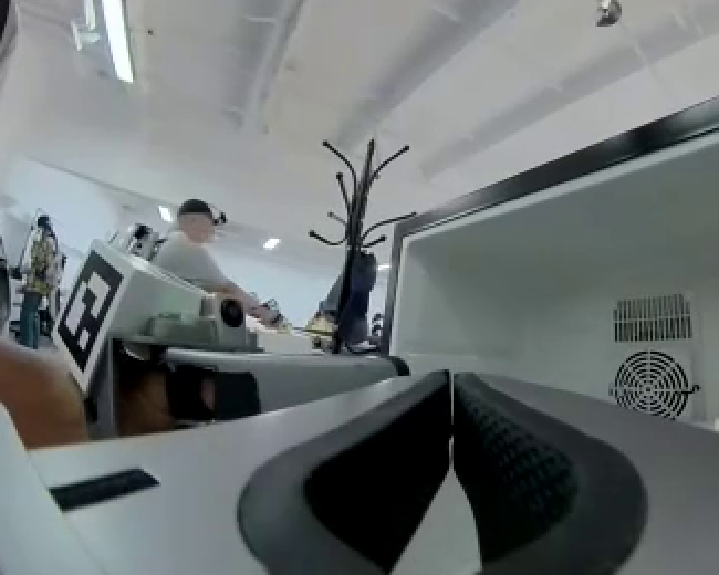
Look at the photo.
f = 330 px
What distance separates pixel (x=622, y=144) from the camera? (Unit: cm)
Approximately 15.9 centimetres.
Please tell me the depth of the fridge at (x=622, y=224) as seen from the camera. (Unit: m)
Approximately 0.214 metres.
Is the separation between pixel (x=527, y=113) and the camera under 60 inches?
No.
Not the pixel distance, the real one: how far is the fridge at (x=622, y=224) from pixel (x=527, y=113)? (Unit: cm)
It comes to 453.6 centimetres.
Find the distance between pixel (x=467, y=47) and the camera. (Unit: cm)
Depth: 284.2 centimetres.
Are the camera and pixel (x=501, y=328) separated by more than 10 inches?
Yes.
